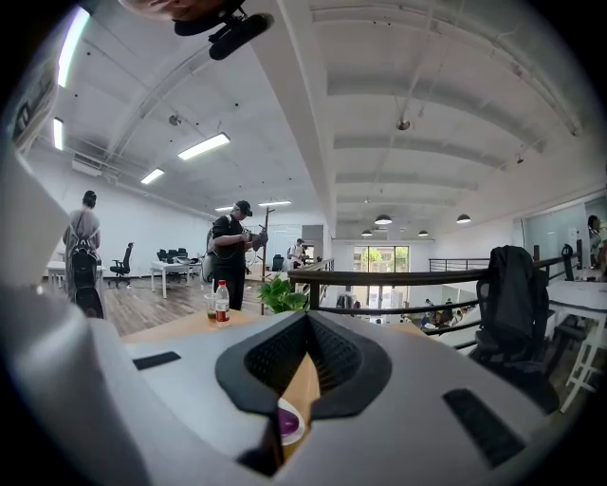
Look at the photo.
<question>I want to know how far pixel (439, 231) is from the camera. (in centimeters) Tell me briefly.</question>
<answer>The estimated depth of pixel (439, 231) from the camera is 488.9 centimeters.</answer>
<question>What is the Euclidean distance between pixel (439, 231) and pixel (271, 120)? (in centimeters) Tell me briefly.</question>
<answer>The actual distance between pixel (439, 231) and pixel (271, 120) is close to 718.1 centimeters.</answer>
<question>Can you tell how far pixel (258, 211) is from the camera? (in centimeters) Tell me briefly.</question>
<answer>From where the picture was taken, pixel (258, 211) is about 566.0 centimeters away.</answer>
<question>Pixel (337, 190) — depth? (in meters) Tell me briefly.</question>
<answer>From the viewpoint of this photo, pixel (337, 190) is 4.822 meters away.</answer>
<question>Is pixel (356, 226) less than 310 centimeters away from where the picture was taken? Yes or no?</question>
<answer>No</answer>
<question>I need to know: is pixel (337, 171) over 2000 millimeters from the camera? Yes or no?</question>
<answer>Yes</answer>
